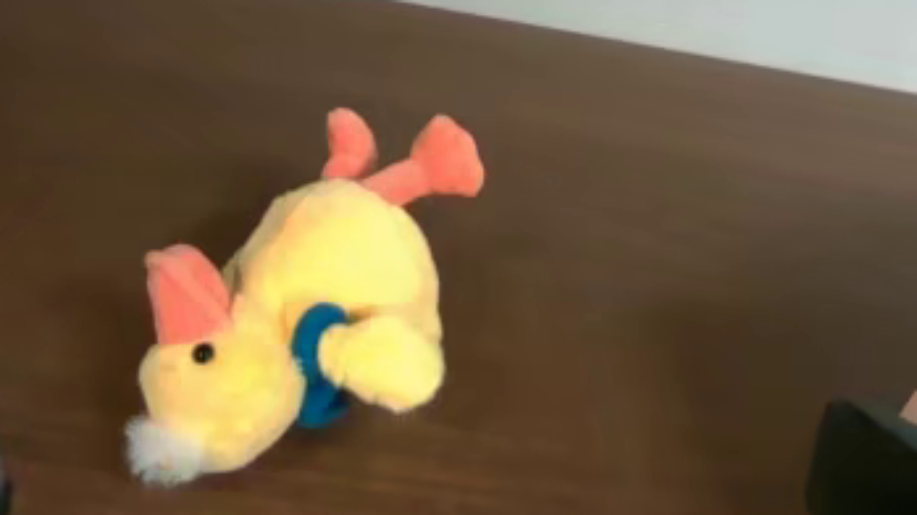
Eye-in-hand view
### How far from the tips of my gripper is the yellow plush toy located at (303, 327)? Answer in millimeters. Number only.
176

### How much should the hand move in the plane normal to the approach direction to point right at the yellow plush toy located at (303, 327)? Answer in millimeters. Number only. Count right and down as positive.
[-35, 96]

